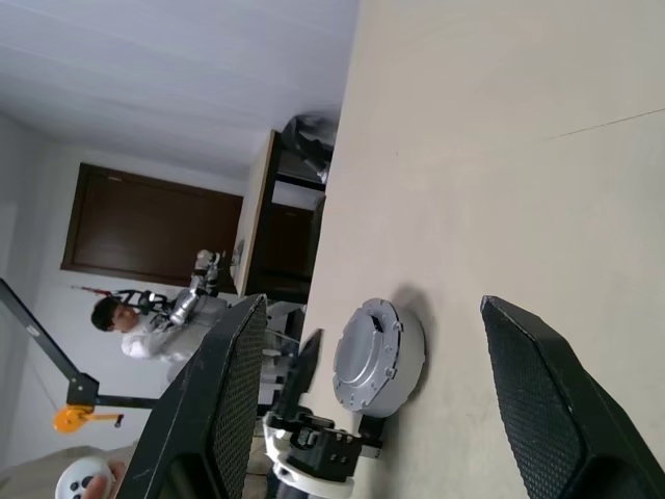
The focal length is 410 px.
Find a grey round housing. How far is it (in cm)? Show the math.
Location: (379, 356)
Opposite edges: (361, 411), (396, 308)
Size in pixels = sqrt((396 - 361)**2 + (411 - 308)**2) = 109 px
True size ~ 8.3 cm
Distance from the camera = focal length * true size / size in pixels = 410 * 8.3 / 109 = 31.2 cm
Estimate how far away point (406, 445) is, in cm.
31.4
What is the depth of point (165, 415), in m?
0.066
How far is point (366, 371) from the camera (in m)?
0.315
